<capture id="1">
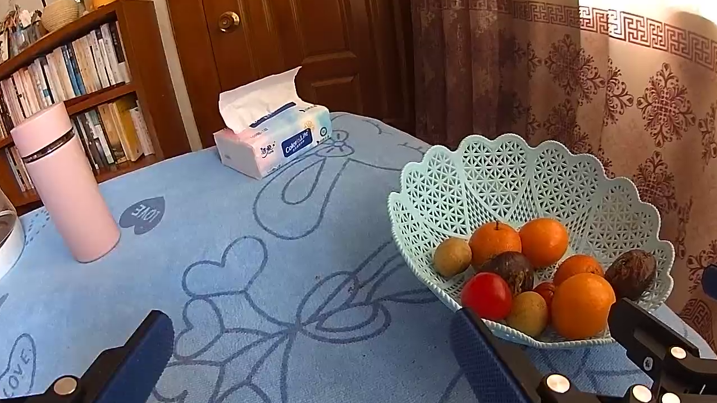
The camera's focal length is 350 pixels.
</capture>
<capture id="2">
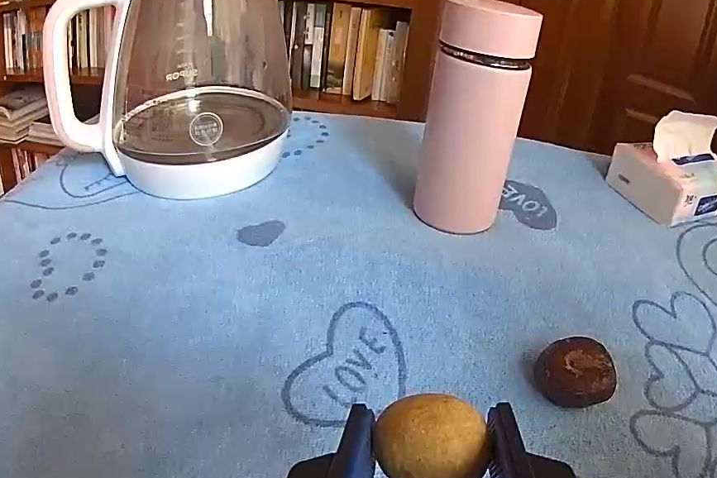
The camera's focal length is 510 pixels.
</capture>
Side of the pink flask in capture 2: right.
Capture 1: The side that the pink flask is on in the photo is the left.
